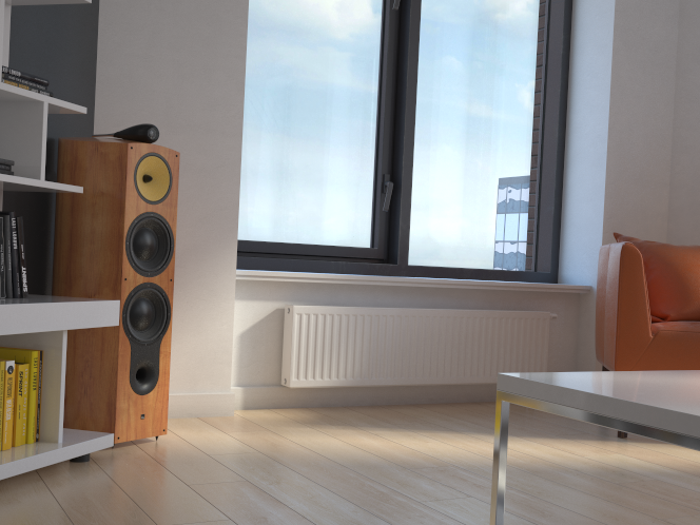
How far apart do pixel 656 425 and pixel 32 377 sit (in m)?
1.93

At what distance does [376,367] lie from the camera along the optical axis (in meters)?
4.22

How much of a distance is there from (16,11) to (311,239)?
1.78 meters

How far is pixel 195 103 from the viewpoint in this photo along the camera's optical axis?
379 cm

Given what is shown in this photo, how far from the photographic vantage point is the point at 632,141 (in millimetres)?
4811

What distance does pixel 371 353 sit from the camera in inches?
166

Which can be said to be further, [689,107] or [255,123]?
[689,107]

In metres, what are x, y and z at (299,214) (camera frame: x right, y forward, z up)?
(-0.24, 4.50, 0.23)

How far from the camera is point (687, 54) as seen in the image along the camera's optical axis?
4918 mm

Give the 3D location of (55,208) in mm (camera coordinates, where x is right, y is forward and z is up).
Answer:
(-1023, 3333, 188)

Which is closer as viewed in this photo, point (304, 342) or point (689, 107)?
point (304, 342)

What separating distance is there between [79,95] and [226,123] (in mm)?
589

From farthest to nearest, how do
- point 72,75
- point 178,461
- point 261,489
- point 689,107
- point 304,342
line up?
point 689,107 → point 304,342 → point 72,75 → point 178,461 → point 261,489

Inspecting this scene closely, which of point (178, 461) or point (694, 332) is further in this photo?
point (694, 332)

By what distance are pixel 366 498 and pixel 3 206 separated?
1563mm

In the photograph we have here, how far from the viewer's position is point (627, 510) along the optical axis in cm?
255

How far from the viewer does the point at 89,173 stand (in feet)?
10.3

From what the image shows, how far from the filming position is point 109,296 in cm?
310

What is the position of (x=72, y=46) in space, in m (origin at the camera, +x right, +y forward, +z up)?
(-1.00, 3.48, 0.78)

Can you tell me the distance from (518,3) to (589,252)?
1.41 m

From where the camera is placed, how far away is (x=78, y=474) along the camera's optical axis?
2.74 m

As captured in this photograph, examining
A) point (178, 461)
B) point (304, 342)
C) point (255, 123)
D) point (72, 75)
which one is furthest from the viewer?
point (255, 123)

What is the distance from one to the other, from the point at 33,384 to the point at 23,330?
282 millimetres
